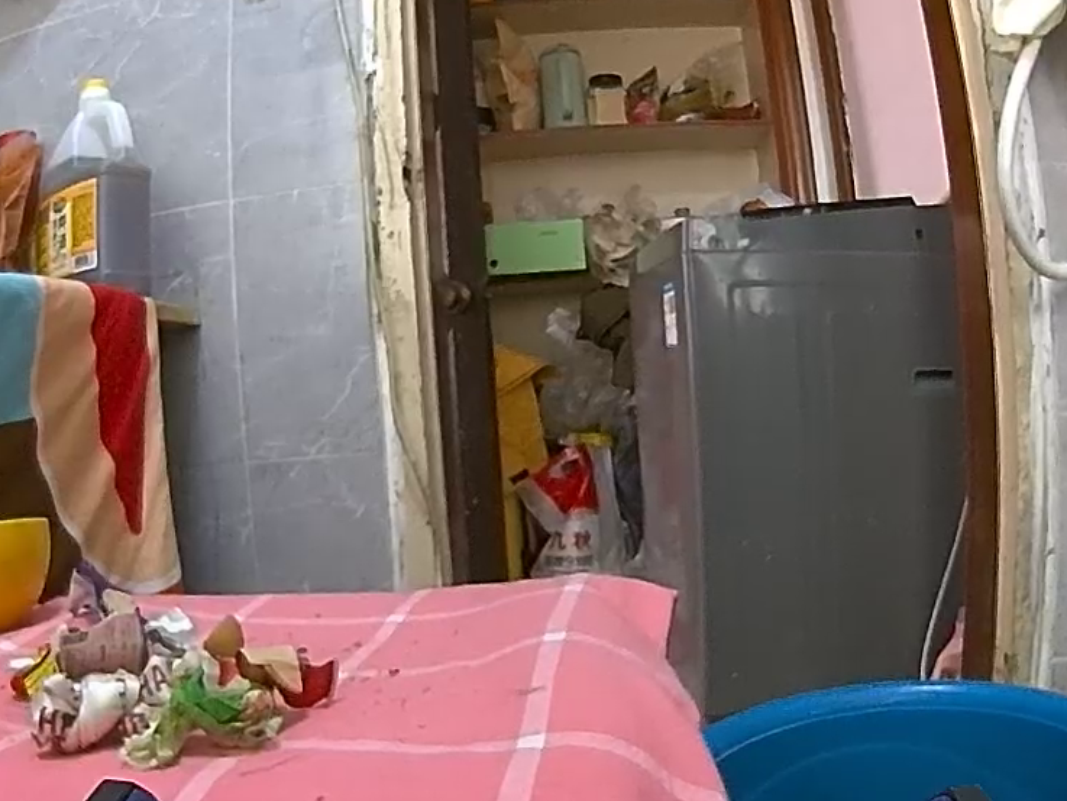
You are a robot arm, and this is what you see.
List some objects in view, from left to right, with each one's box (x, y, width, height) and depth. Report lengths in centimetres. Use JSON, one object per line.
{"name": "large plastic jug", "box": [43, 78, 93, 107], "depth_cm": 76.7}
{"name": "green box", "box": [485, 219, 103, 58], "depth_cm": 199.8}
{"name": "gray washing machine", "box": [631, 200, 333, 520], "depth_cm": 130.2}

